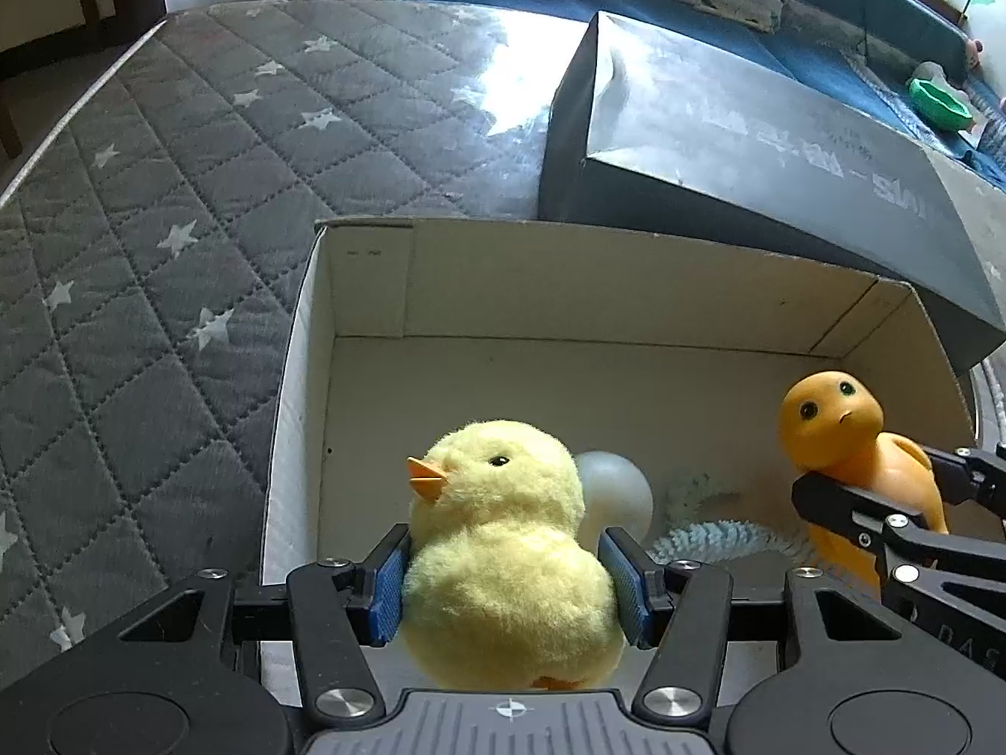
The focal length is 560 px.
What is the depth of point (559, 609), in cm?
10.9
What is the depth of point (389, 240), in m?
0.183
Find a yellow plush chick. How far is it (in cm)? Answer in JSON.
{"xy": [507, 606], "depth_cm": 10.9}
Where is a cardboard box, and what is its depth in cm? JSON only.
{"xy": [653, 350], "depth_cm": 25.2}
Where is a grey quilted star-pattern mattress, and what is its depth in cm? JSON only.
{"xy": [93, 390], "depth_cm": 20.3}
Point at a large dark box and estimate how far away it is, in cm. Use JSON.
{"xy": [669, 134], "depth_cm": 23.1}
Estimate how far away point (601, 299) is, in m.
0.223
